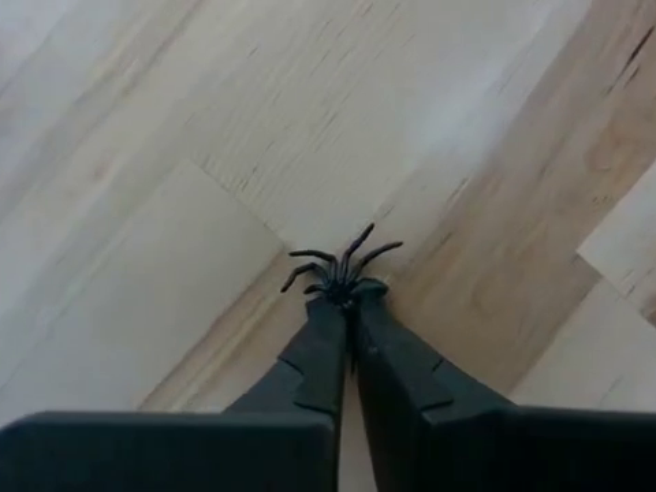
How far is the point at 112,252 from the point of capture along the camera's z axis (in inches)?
3.73

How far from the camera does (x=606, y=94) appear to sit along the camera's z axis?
0.311 ft

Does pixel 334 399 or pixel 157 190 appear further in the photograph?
pixel 157 190

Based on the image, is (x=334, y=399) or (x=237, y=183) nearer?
(x=334, y=399)

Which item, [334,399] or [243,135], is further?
[243,135]

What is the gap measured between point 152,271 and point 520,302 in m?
0.081

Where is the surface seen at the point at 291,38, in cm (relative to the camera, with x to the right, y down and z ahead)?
(-0.8, -4.3, 9.1)

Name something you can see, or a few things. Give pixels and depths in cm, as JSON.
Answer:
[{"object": "black spider", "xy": [338, 271], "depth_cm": 9.6}]

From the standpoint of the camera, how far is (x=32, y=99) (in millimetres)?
90

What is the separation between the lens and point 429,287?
0.098 m

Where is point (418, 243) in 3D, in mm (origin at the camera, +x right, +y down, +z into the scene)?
(20, 0, 97)

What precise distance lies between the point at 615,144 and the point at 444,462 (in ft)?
0.264

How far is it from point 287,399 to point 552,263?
0.069 metres

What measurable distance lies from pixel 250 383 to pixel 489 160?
0.235ft

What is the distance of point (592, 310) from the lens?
0.328 feet

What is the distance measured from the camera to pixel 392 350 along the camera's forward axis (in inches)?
3.06

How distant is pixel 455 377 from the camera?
0.224ft

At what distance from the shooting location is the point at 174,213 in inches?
3.71
